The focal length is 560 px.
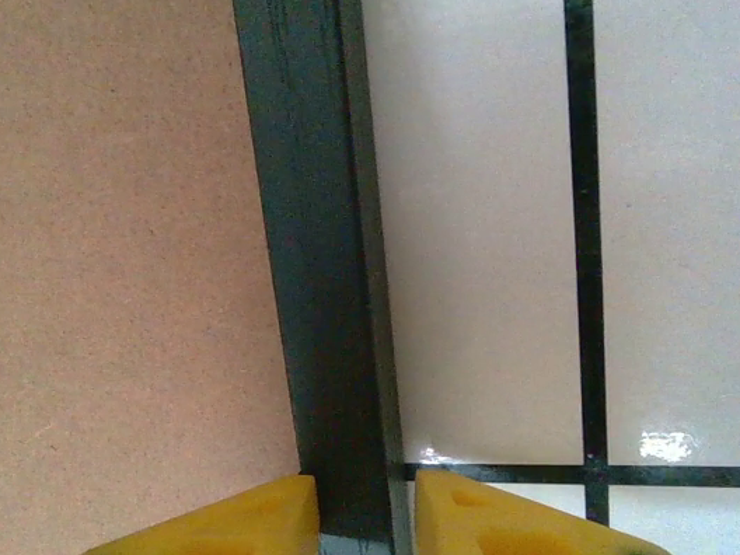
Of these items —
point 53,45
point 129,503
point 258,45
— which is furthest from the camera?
point 129,503

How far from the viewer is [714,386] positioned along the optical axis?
3.47 inches

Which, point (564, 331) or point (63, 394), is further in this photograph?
point (63, 394)

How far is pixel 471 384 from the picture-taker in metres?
0.097

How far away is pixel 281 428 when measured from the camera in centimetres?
10.9

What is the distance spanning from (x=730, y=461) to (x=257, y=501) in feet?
0.251

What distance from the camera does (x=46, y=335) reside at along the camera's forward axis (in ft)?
0.381

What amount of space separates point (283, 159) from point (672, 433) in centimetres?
7.6

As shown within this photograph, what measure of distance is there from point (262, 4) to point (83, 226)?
0.058 meters

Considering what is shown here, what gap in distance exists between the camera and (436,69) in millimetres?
86

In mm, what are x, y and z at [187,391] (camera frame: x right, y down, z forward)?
(-38, 23, 112)

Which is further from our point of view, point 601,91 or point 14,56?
point 14,56

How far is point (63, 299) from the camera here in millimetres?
113

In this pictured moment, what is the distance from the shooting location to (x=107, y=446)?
0.120m

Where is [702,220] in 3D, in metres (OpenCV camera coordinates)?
(0.049, -0.008, 0.083)

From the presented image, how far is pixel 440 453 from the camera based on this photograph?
0.333 feet

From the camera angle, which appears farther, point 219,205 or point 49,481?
point 49,481

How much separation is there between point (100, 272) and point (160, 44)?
45 mm

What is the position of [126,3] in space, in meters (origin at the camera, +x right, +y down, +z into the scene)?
(-0.042, -0.047, 0.095)

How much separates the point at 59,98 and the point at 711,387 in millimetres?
124

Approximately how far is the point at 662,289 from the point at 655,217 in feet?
0.037

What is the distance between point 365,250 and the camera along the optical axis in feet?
0.267

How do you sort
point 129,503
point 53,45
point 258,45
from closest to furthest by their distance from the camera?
1. point 258,45
2. point 53,45
3. point 129,503
